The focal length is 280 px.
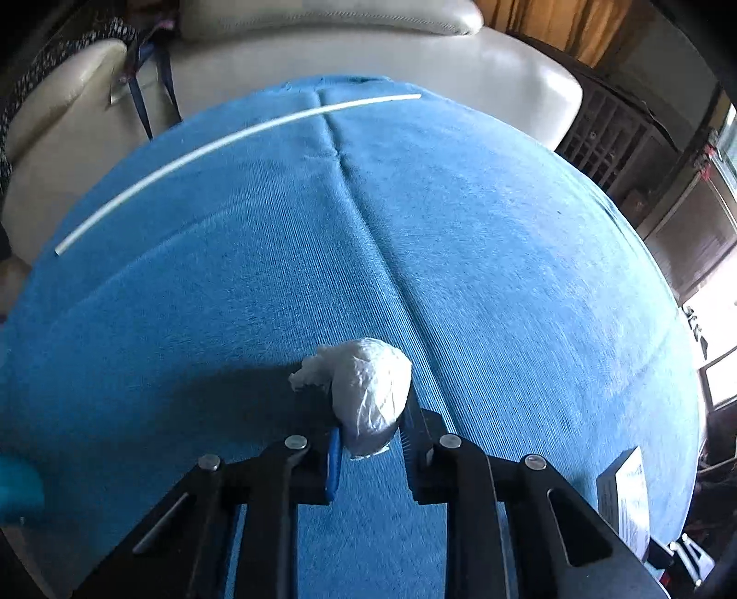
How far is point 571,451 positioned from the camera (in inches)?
5.14

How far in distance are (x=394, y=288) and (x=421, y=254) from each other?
0.036m

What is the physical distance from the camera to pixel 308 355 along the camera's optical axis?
146 mm

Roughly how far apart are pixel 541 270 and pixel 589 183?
0.313 m

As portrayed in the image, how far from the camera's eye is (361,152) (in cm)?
24.5

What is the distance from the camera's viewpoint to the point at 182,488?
0.053m

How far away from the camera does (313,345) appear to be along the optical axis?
149 millimetres

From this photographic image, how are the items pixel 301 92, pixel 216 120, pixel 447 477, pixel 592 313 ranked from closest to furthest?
pixel 447 477 < pixel 592 313 < pixel 216 120 < pixel 301 92

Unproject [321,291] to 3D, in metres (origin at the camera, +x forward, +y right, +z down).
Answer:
(0.165, -0.028, -0.015)

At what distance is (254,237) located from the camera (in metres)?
0.180

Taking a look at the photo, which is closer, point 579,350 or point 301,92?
point 579,350

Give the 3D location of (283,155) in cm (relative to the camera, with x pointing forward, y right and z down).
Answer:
(23.2, -8.1, -15.4)

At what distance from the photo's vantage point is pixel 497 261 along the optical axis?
194 mm

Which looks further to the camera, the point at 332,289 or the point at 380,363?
the point at 332,289

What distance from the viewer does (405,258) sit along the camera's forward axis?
0.604 feet

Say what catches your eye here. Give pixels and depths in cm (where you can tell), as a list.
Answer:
- long thin white stick (223, 141): 24.5 cm
- box (629, 498)
- blue cloth-covered table (507, 277): 18.8 cm
- crumpled white tissue wad (369, 387): 9.0 cm

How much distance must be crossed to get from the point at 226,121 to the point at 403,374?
0.384m

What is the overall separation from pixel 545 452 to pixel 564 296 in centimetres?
12.4
